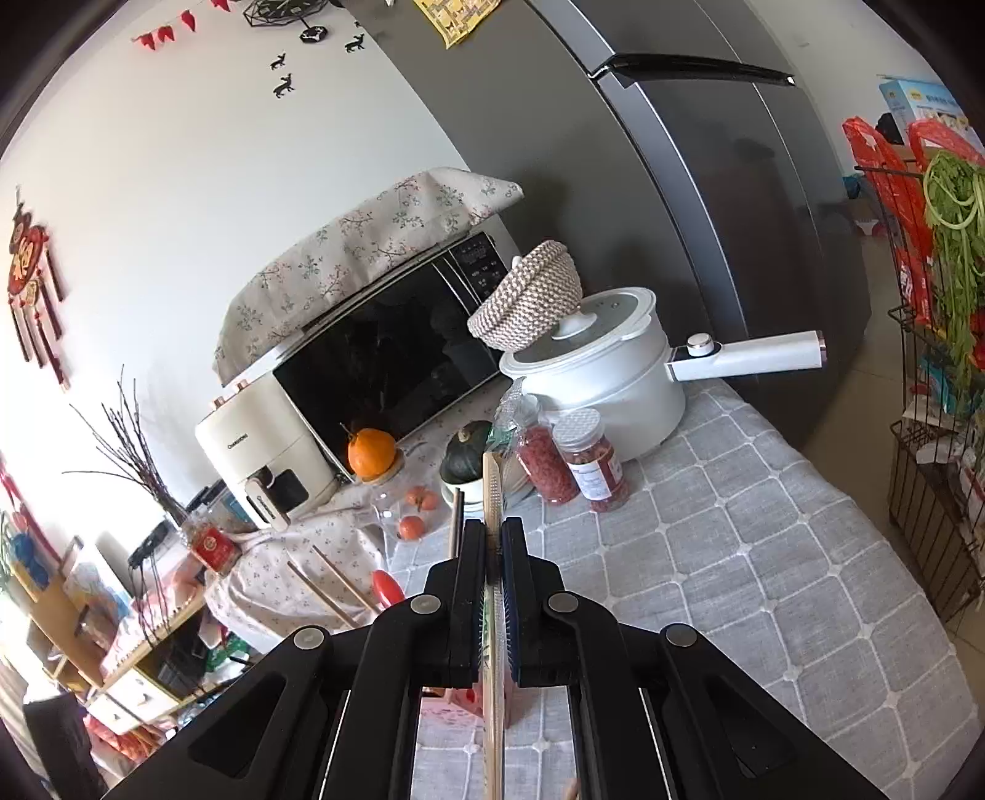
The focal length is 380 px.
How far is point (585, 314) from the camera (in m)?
0.490
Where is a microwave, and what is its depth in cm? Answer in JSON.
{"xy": [391, 357], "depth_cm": 62.2}
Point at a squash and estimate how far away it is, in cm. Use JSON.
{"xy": [370, 448], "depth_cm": 54.4}
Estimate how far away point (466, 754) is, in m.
0.260
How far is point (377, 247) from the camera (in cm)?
54.1
